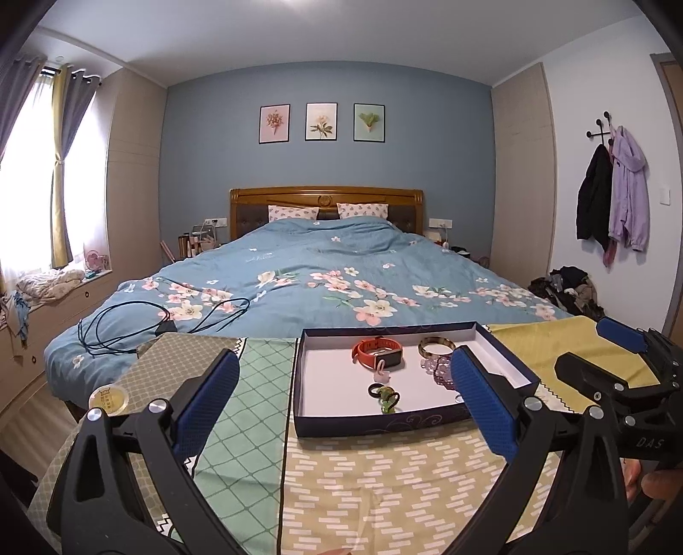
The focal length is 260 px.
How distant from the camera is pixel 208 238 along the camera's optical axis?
2.339 metres

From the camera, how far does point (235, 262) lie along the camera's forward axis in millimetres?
1187

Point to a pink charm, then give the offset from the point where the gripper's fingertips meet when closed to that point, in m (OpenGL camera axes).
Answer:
[381, 374], offset (0.048, -0.092, -0.187)

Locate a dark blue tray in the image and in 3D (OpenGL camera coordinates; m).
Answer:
(384,423), at (0.040, -0.145, -0.227)

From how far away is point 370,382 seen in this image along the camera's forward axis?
31.9 cm

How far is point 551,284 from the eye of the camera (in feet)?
4.542

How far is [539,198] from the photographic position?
5.577 ft

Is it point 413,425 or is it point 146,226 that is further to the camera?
point 146,226

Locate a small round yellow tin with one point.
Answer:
(108,399)

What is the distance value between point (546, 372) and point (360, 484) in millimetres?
326

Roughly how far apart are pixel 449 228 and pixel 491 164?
884 mm

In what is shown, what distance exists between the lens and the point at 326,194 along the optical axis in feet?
7.544

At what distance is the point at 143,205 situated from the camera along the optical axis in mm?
2019

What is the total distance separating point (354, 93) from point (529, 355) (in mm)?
2586

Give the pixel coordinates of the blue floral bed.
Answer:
[333,273]

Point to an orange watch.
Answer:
(376, 352)

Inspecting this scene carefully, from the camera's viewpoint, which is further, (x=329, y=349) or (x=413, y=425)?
(x=329, y=349)

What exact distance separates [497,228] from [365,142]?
1.605m

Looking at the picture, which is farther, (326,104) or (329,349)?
(326,104)

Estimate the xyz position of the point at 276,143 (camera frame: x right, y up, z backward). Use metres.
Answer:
(-0.643, 1.244, -2.213)

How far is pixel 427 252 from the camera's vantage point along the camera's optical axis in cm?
157.8

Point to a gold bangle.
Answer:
(436, 346)

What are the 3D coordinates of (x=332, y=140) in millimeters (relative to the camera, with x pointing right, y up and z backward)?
(-112, 1252, -2227)
